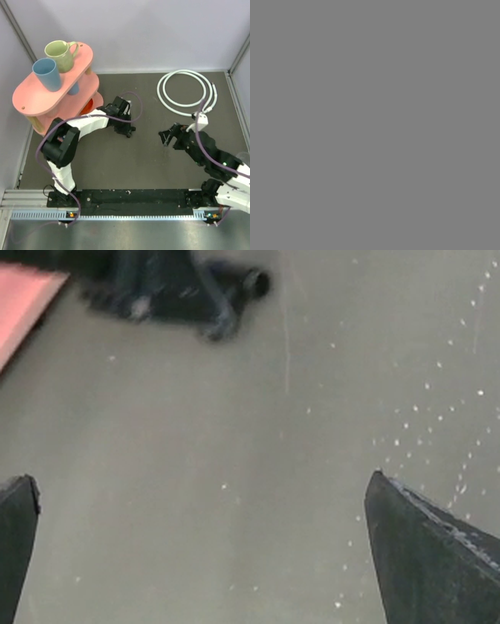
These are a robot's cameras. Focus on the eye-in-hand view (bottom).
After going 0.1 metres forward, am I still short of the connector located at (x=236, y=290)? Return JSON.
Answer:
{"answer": true}
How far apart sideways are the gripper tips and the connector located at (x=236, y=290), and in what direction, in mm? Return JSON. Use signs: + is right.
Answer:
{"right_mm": 19}
